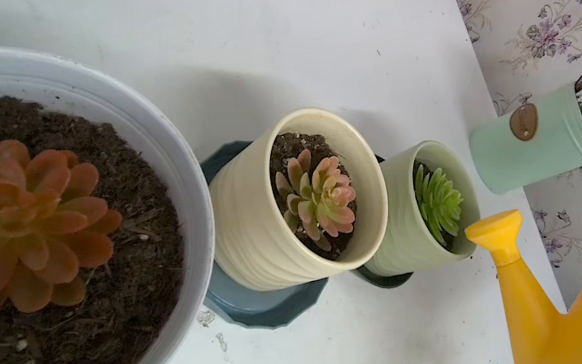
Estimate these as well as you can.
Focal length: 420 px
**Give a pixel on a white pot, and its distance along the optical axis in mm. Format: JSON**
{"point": [170, 152], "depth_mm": 200}

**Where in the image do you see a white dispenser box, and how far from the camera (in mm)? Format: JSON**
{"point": null, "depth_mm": null}

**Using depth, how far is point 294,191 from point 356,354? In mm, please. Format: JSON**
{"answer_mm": 169}

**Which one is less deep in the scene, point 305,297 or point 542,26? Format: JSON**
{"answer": "point 305,297"}

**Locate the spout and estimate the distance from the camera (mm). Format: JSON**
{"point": [500, 236], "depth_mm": 284}

